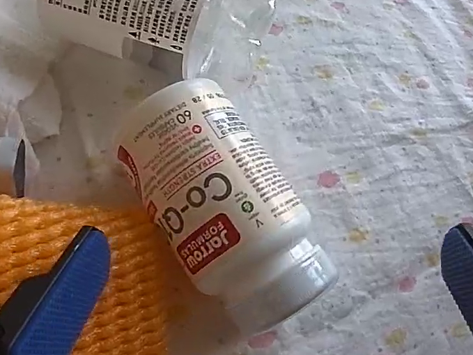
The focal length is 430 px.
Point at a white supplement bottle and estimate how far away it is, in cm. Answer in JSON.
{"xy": [233, 222], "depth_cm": 12.3}
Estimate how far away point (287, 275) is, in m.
0.122
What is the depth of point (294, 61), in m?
0.217
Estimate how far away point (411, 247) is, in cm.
18.2
